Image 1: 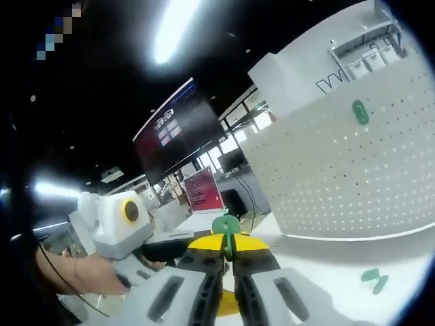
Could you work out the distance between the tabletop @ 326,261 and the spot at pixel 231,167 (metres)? The distance is about 2.69m.
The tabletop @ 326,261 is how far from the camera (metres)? About 0.24m from the camera.
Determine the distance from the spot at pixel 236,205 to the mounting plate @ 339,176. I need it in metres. They're about 2.52m apart.
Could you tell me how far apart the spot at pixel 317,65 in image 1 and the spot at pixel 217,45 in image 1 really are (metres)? 1.77m
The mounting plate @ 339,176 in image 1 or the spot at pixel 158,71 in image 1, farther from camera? The spot at pixel 158,71 in image 1 is deeper.
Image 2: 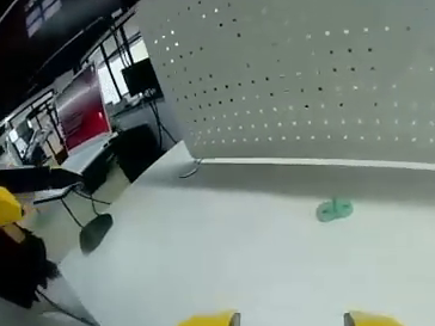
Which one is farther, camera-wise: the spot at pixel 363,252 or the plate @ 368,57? Probably the plate @ 368,57.
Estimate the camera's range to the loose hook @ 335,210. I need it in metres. It's roughly 0.28m from the lens.
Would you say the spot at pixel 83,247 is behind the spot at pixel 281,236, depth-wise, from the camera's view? yes
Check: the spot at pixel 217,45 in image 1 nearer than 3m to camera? yes
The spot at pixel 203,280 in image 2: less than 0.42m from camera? yes
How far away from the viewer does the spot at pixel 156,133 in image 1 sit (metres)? Depth: 0.72m.
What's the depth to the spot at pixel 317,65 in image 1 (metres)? Roughly 1.68m from the viewpoint.
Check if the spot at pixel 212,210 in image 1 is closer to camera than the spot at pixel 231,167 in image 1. yes
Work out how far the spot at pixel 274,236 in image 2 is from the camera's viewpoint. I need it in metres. The depth is 0.30m.
